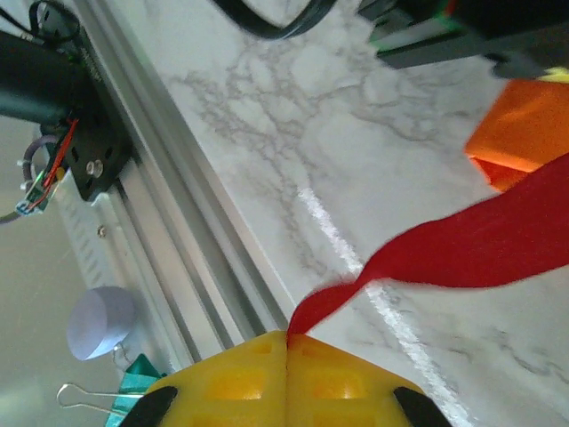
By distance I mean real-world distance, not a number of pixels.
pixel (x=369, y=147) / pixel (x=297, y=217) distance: 5.0 centimetres
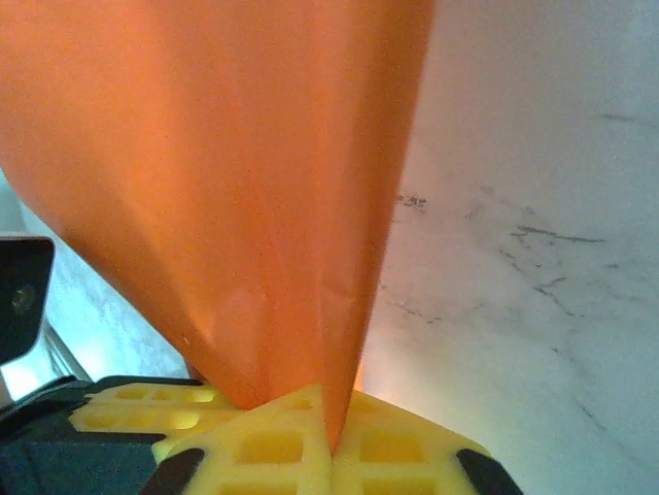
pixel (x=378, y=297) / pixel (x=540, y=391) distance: 3.9 centimetres
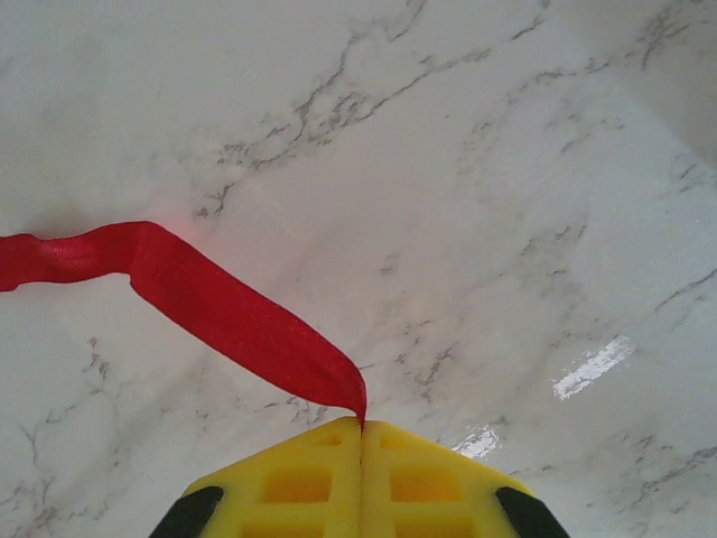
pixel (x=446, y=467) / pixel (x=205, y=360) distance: 10.9 centimetres
